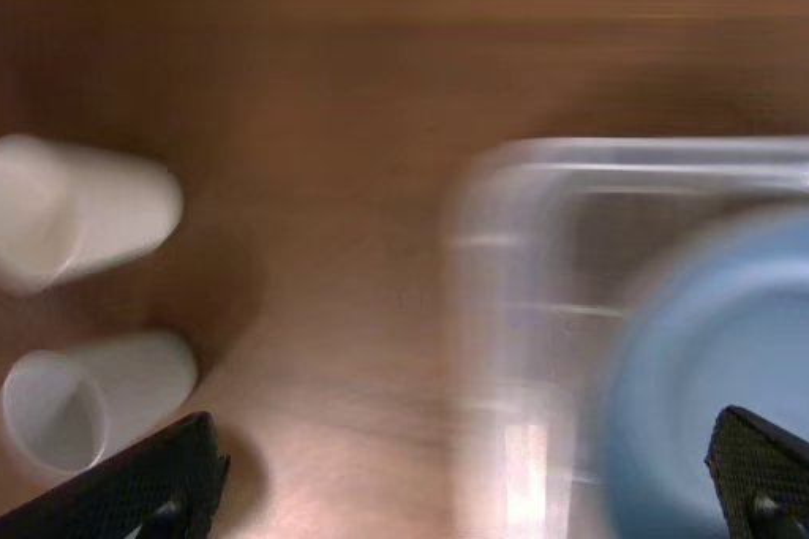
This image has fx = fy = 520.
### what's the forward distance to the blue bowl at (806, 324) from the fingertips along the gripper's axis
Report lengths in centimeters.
The blue bowl at (806, 324) is 13.8 cm ahead.

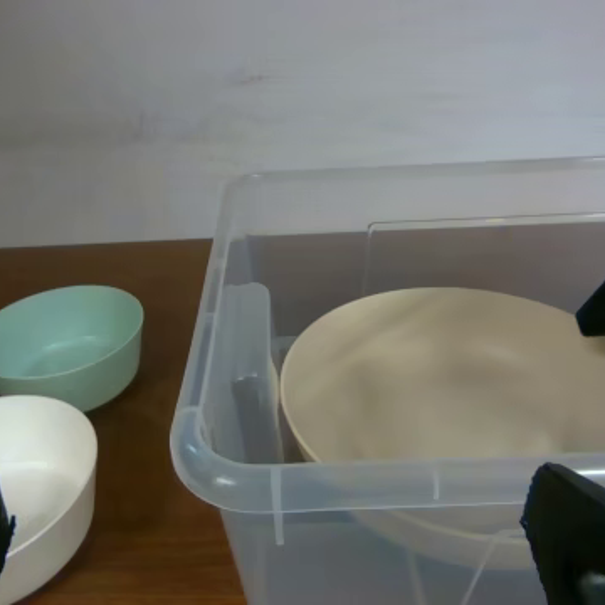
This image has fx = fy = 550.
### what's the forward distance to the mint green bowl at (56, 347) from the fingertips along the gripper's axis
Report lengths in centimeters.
The mint green bowl at (56, 347) is 30.1 cm ahead.

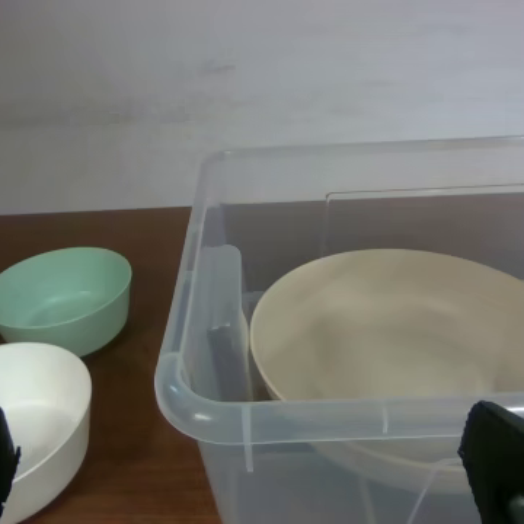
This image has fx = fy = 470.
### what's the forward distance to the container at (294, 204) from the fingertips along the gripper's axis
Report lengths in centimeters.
The container at (294, 204) is 28.7 cm ahead.

